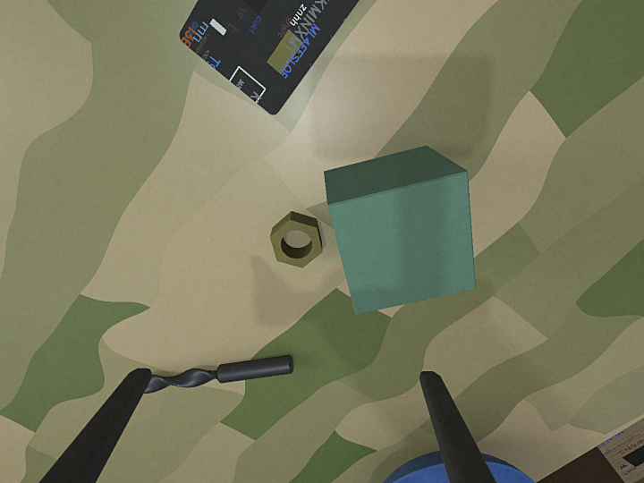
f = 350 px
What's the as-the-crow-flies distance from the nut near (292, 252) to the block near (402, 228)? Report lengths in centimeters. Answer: 8 cm.
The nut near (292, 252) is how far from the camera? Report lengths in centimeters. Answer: 20 cm.
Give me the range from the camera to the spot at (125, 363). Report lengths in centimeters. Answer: 24 cm.
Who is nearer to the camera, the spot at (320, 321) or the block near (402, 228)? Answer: The block near (402, 228).
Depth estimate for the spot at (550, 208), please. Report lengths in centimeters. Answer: 20 cm.
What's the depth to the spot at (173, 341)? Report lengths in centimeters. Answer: 23 cm.
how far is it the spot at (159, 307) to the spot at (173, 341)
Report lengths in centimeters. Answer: 3 cm.
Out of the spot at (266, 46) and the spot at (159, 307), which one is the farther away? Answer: The spot at (159, 307).
